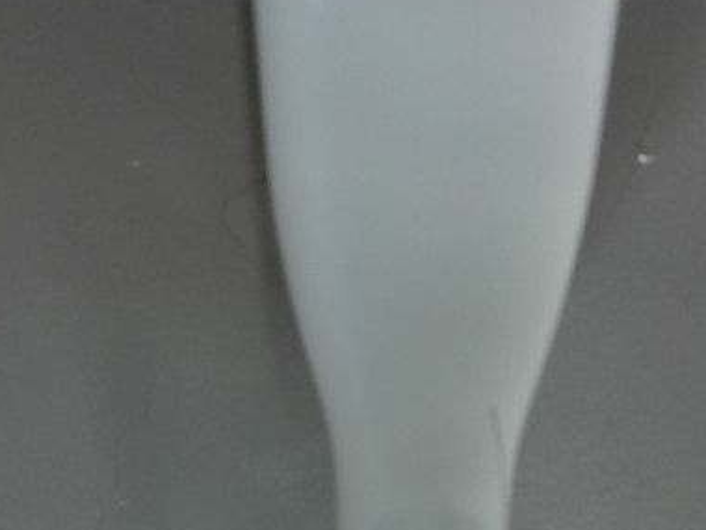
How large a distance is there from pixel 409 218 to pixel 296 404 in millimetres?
66

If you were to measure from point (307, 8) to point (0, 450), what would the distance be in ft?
0.422

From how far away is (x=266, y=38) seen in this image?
0.487 ft

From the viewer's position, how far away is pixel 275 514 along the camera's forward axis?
21.2 centimetres

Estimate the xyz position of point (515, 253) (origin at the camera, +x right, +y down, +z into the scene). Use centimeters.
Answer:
(2.9, -0.2, 15.5)

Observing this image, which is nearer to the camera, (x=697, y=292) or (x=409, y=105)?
(x=409, y=105)

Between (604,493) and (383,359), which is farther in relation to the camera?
(604,493)

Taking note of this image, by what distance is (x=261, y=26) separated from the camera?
150 millimetres

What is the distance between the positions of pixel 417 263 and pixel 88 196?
6.8 cm

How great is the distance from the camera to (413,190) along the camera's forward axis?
0.484ft

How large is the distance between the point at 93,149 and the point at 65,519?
0.326 feet

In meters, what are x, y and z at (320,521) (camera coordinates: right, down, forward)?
(-0.008, 0.065, 0.214)

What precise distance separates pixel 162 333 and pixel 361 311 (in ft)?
0.176

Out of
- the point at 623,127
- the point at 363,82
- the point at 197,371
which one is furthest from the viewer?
the point at 197,371

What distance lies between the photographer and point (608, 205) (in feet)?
0.571

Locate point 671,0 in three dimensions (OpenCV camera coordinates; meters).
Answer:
(0.056, -0.047, 0.155)

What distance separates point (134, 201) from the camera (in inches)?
6.74

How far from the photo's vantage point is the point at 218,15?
15.5cm

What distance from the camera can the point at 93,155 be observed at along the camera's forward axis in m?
0.167

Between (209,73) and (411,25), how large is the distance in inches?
1.62

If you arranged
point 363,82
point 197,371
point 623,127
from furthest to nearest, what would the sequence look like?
point 197,371, point 623,127, point 363,82

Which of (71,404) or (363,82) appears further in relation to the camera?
(71,404)

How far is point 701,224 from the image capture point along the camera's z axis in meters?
0.177
